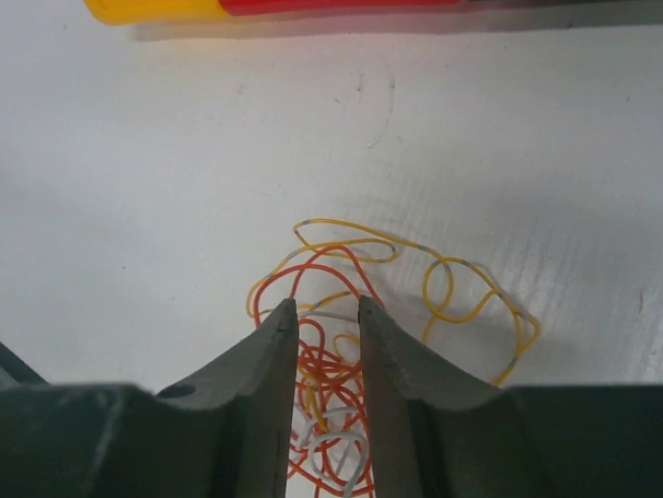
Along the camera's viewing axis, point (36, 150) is 36 centimeters out.
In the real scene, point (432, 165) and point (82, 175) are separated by 26 centimeters, point to point.
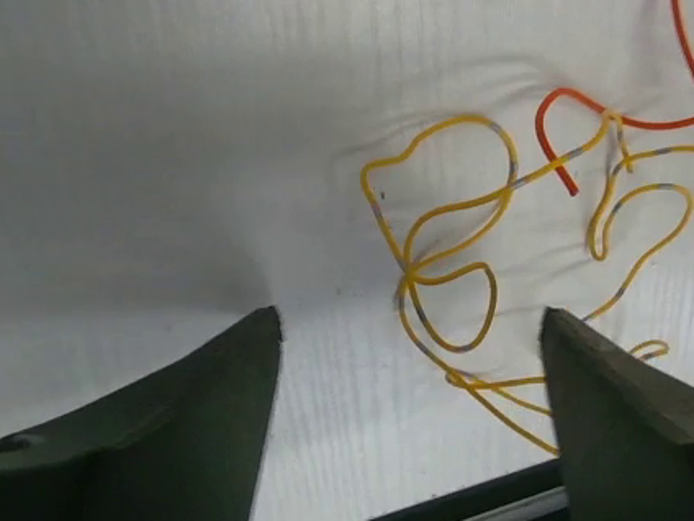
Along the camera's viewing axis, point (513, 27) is 14 centimeters out.
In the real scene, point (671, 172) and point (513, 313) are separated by 6 centimeters, point to point.
